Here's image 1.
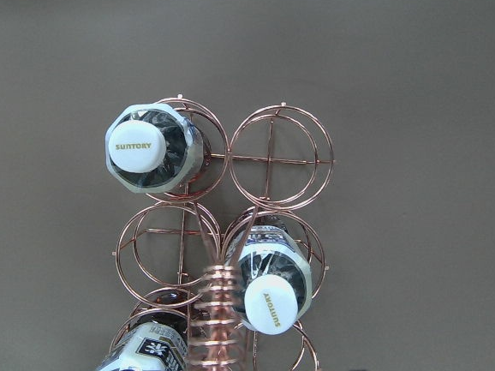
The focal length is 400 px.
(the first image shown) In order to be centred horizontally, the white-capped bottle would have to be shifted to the right.
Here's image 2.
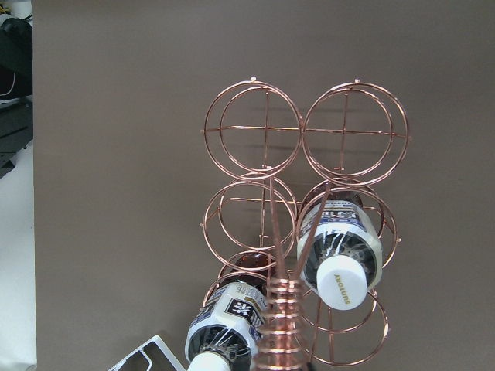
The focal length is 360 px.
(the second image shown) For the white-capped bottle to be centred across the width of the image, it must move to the left.
